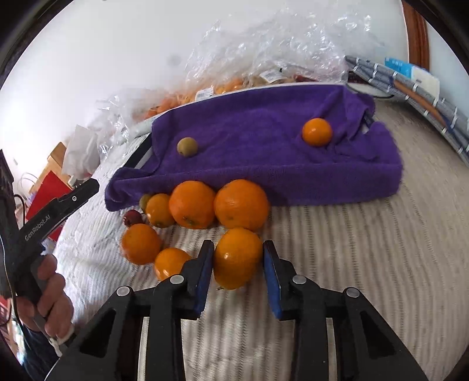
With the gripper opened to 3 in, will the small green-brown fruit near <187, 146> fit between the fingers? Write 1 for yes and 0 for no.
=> 1
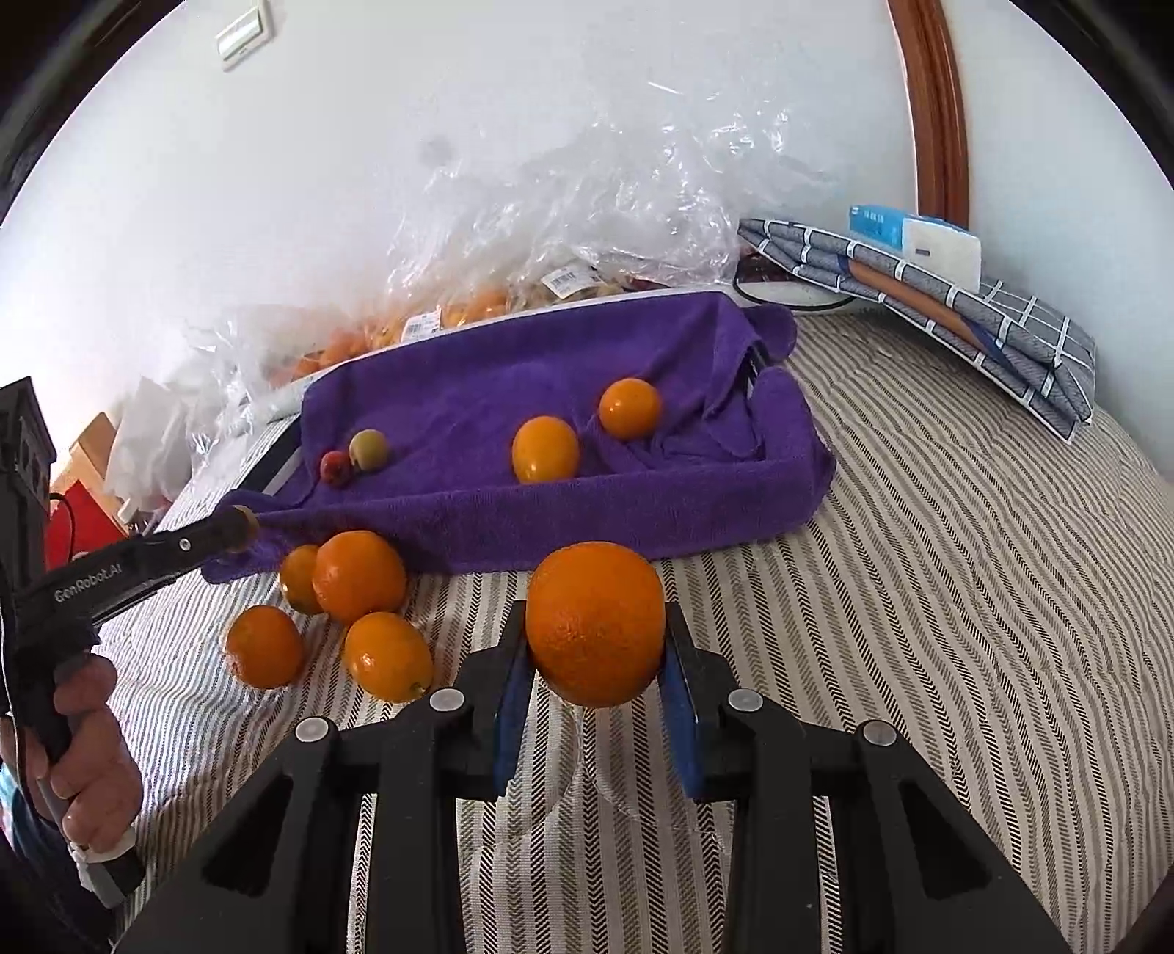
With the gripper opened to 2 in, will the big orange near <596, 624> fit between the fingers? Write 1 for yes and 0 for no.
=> 1
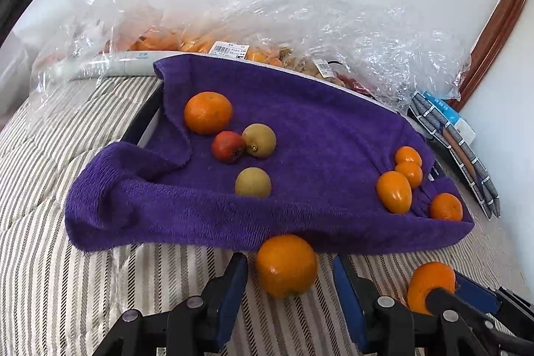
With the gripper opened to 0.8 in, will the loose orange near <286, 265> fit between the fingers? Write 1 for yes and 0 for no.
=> 0
